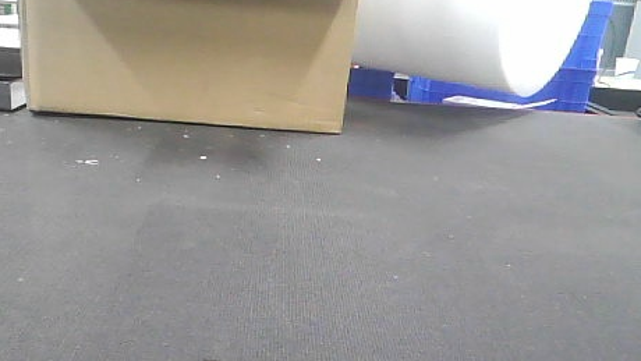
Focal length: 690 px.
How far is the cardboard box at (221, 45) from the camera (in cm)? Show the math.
Physical size ~ 43.2 cm
Opposite edges: (24, 45), (351, 45)
Size in the image = 351 - 24 = 327 px
Depth = focal length * physical size / size in the image = 690 * 43.2 / 327 = 91.2 cm
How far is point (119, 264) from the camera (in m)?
0.51
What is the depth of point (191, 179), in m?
0.73
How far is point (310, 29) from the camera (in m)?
0.93
